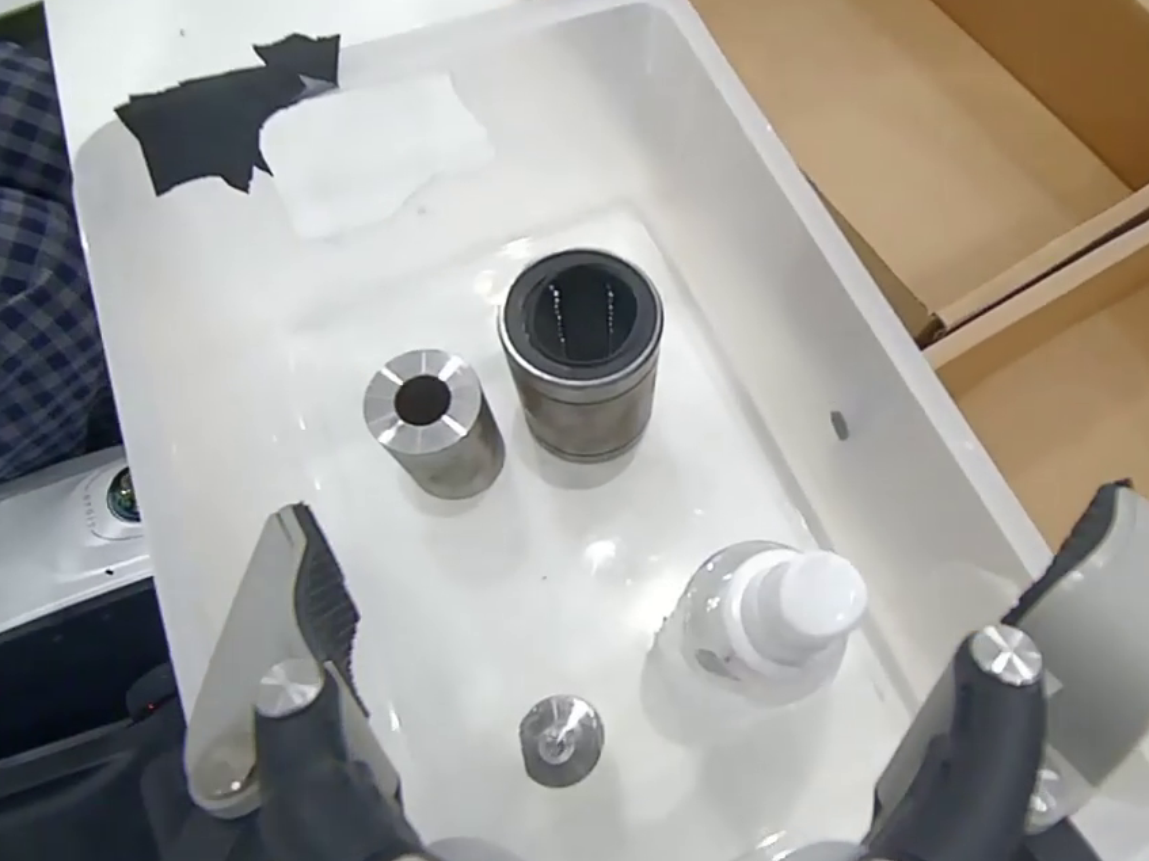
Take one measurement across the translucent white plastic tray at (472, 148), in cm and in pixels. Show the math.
True size ≈ 19.2 cm
Edges: (158, 584), (910, 341)
Size in the image = √((910 − 158)² + (584 − 341)²) = 790 px
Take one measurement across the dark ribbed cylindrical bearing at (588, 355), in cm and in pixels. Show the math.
True size ≈ 4.6 cm
Edges: (506, 355), (657, 355)
Size in the image = 657 − 506 = 151 px
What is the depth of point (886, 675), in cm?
24.1
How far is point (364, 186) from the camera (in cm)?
23.6
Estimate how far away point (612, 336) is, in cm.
23.3
